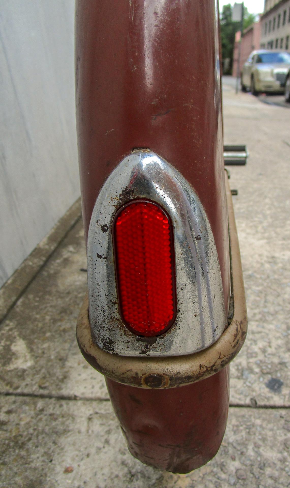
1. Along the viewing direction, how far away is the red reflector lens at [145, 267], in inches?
13.6in
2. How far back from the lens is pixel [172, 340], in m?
0.359m
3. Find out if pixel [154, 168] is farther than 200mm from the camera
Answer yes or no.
yes
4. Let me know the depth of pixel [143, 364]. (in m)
0.364m
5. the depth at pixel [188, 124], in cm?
34.7cm
